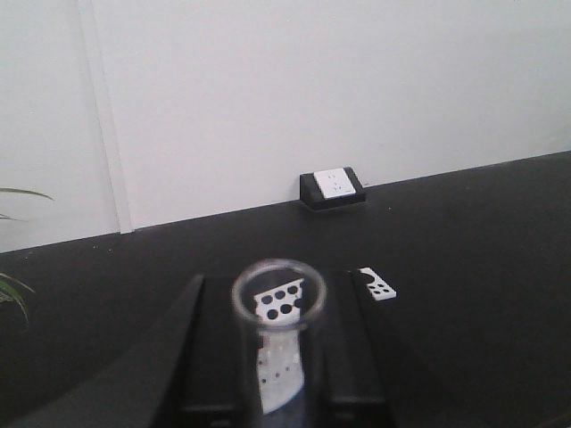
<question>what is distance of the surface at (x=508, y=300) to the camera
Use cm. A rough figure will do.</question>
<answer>70 centimetres</answer>
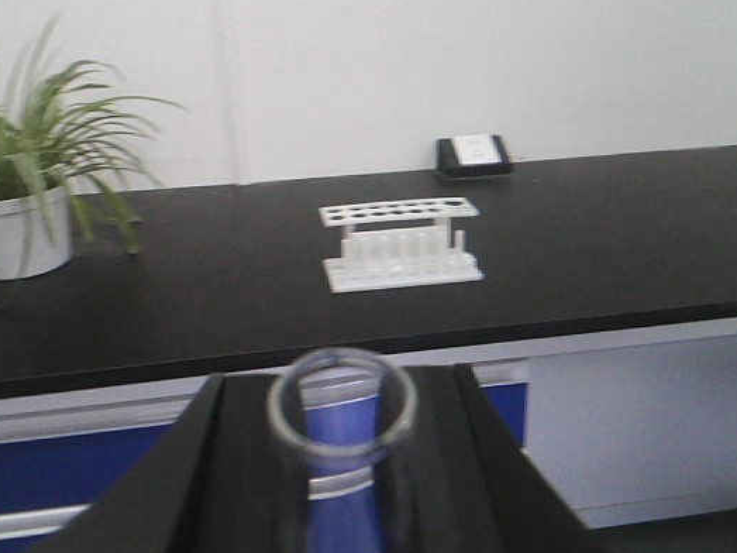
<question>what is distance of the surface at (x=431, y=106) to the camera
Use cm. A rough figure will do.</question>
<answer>150 centimetres</answer>
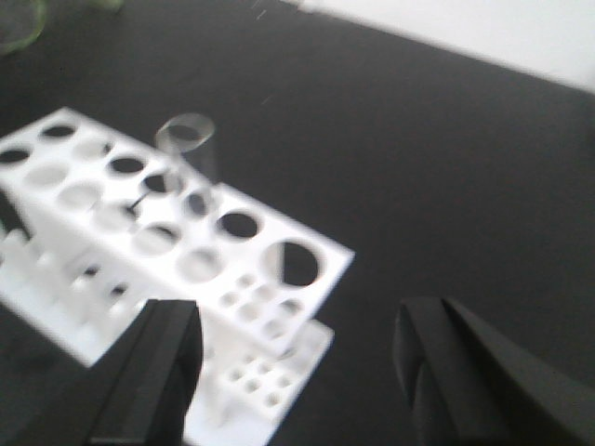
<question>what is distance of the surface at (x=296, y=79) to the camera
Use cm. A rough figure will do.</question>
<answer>58 centimetres</answer>
